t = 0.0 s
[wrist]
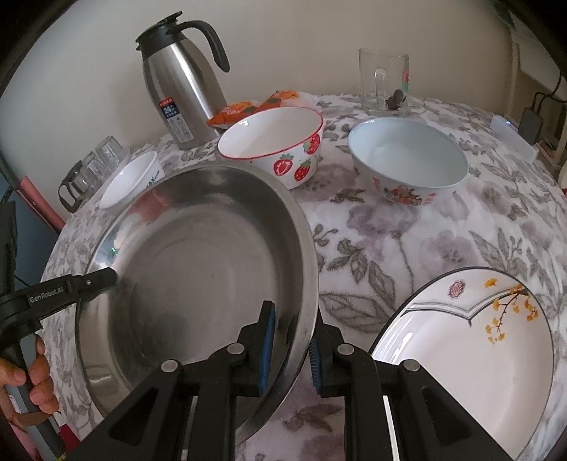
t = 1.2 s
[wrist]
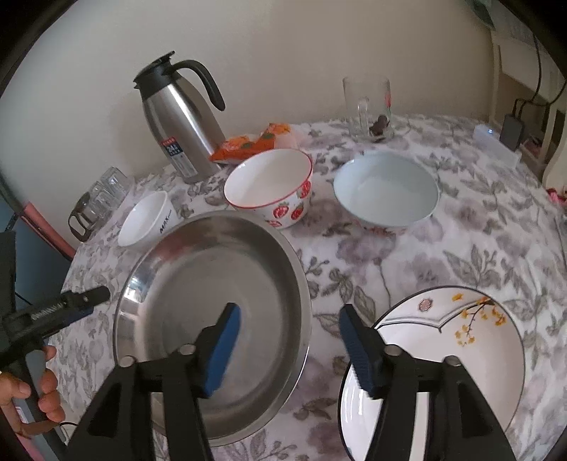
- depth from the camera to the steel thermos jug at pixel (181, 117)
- About 301 millimeters.
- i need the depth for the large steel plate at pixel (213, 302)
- About 211 millimeters.
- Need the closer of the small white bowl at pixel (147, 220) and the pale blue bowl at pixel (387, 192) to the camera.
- The pale blue bowl.
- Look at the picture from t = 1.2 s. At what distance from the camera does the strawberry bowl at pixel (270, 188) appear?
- About 315 millimeters.
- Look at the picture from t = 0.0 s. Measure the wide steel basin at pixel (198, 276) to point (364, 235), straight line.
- About 141 millimeters.
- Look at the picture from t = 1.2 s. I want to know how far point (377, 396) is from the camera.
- About 61 millimeters.
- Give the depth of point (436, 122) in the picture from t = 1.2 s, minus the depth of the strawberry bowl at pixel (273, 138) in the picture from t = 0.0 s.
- 79 millimeters.
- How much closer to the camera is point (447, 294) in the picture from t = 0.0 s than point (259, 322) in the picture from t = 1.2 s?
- 72 millimeters.
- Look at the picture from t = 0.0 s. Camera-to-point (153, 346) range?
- About 146 millimeters.
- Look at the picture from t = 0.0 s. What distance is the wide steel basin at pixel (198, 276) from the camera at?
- About 165 millimeters.
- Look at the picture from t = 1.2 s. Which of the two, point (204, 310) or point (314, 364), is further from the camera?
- Point (204, 310).
